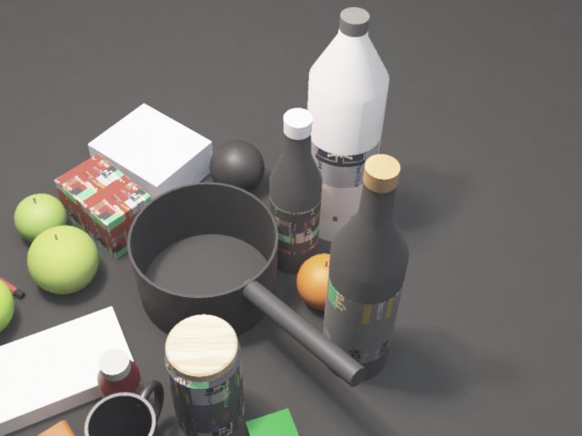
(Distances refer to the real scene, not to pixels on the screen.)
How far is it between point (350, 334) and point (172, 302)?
0.20 metres

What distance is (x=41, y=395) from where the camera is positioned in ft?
2.65

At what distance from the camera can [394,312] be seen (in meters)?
0.78

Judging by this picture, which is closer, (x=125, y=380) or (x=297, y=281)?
(x=125, y=380)

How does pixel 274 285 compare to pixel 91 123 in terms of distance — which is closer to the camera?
pixel 274 285

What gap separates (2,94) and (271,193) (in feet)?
1.77

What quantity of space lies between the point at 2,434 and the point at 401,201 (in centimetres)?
56.7

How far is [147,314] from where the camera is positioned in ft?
2.96

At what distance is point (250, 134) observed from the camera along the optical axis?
1.12 meters

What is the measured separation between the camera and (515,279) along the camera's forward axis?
3.129ft

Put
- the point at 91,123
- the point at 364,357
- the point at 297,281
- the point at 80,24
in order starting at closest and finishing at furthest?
the point at 364,357 < the point at 297,281 < the point at 91,123 < the point at 80,24

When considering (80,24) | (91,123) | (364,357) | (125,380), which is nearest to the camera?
(125,380)

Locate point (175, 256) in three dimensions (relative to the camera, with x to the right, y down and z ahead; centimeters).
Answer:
(-14.4, 4.9, 96.3)

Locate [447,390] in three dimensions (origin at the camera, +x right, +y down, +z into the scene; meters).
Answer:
(0.174, 0.191, 0.851)

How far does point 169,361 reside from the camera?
71.5cm

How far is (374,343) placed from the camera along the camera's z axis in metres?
0.80

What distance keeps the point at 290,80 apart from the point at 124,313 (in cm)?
48.4

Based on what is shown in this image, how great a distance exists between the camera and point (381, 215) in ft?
2.23

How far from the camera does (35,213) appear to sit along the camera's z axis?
36.89 inches

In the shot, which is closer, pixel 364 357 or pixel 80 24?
pixel 364 357

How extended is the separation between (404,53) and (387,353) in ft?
1.93

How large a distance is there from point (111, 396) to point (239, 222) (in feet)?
0.99

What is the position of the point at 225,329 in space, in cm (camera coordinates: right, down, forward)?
(-6.3, 10.7, 73.6)
